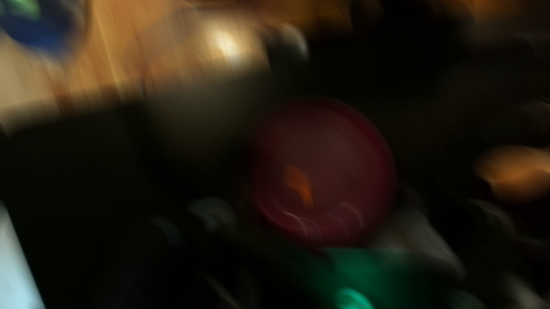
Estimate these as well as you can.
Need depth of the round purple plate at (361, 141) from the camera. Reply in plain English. Maybe 417 mm.
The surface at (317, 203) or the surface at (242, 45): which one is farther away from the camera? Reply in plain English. The surface at (242, 45) is the more distant one.
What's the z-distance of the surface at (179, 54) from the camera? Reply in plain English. I'd say 1193 mm.
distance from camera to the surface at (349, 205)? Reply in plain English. 433 mm or so.
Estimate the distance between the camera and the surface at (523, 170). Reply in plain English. About 399 mm from the camera.
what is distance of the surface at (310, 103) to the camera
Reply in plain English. Looks like 417 mm.
